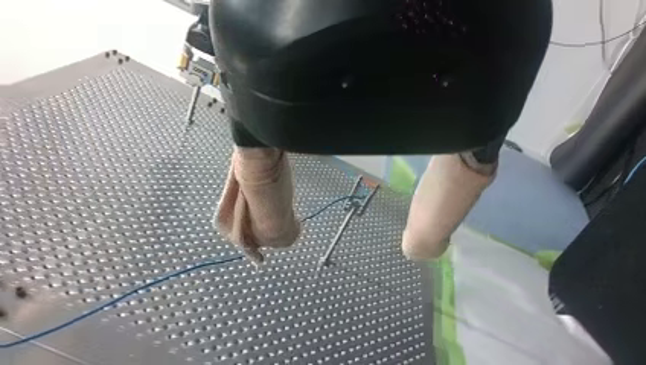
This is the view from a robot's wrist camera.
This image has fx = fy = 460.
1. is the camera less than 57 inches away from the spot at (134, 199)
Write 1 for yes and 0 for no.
1
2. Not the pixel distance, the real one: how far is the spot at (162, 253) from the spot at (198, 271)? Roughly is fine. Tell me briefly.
approx 2 inches
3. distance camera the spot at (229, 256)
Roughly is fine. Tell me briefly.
26 inches.
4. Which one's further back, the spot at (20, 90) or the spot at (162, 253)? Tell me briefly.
The spot at (20, 90), I'd say.
